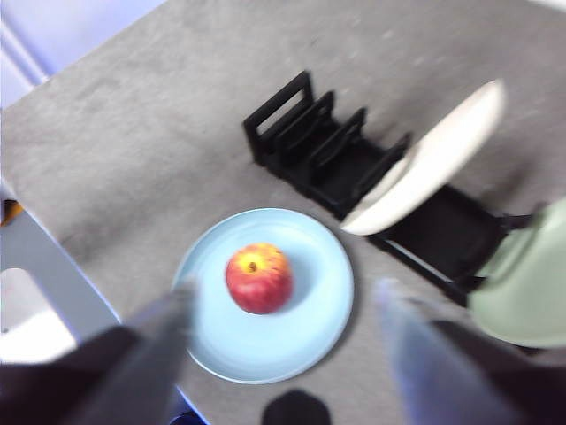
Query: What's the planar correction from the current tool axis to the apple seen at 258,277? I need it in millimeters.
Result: 30mm to the left, 131mm down.
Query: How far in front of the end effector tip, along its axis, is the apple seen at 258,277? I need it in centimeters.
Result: 22.8cm.
